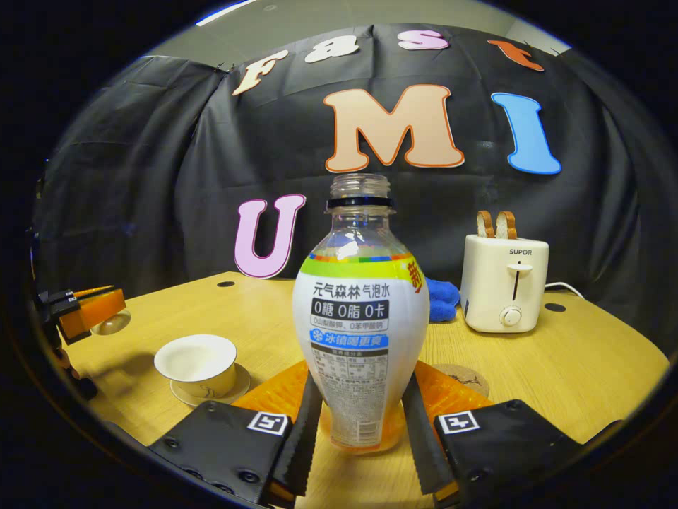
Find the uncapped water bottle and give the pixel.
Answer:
(361, 318)

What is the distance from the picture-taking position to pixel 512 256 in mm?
318

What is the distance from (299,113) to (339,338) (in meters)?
0.98

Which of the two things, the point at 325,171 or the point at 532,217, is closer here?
the point at 532,217

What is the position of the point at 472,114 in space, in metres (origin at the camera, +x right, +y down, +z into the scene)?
(0.417, -0.532, 0.518)

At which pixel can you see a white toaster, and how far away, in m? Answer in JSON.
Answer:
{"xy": [504, 283], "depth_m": 0.329}

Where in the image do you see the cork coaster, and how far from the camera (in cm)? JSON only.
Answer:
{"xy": [466, 377], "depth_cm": 22.9}

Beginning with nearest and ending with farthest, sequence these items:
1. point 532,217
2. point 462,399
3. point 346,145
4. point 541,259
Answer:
point 462,399
point 541,259
point 532,217
point 346,145

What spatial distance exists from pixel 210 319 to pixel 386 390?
488mm

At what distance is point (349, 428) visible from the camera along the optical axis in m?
0.10

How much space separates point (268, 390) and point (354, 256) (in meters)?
0.09

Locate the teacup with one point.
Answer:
(195, 362)

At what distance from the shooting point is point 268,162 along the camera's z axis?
84.6cm

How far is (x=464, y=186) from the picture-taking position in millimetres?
589

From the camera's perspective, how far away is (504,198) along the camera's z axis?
0.54m

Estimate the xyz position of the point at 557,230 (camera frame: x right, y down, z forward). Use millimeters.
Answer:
(685, -95, 468)

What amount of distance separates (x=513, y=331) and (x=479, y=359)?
0.13m

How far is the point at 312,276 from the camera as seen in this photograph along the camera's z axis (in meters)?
0.10

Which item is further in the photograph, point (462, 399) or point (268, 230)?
point (268, 230)

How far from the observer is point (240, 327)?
41.6cm

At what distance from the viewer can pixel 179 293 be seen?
664 millimetres
